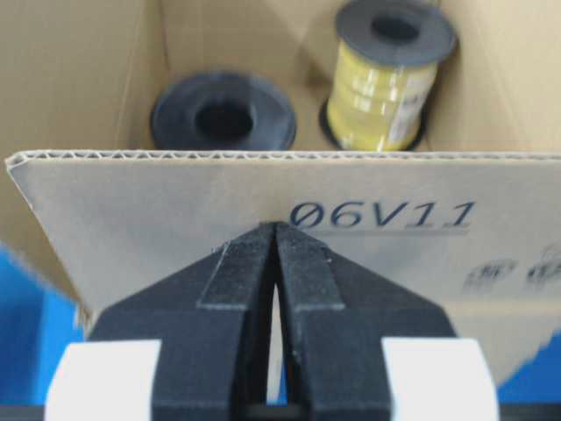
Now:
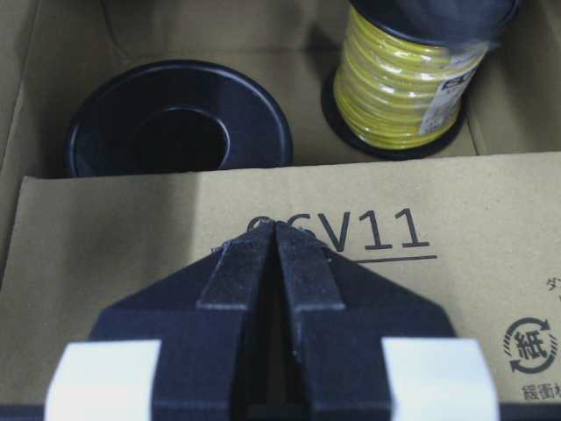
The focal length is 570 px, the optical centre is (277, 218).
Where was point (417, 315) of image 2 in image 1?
on the gripper
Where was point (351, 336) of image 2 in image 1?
on the gripper
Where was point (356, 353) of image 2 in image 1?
on the gripper
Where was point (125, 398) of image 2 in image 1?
on the gripper
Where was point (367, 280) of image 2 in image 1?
on the gripper
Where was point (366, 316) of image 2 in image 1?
on the gripper
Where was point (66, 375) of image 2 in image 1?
on the gripper
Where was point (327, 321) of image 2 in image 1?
on the gripper
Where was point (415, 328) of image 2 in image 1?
on the gripper
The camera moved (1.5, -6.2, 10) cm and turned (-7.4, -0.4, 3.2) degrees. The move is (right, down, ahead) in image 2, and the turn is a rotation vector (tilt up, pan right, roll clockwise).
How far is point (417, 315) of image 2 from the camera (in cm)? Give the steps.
In image 1: it moves with the camera, so can't triangulate
Estimated depth: about 8.5 cm
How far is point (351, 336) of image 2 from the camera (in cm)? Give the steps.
In image 1: it moves with the camera, so can't triangulate
Estimated depth: about 8.2 cm
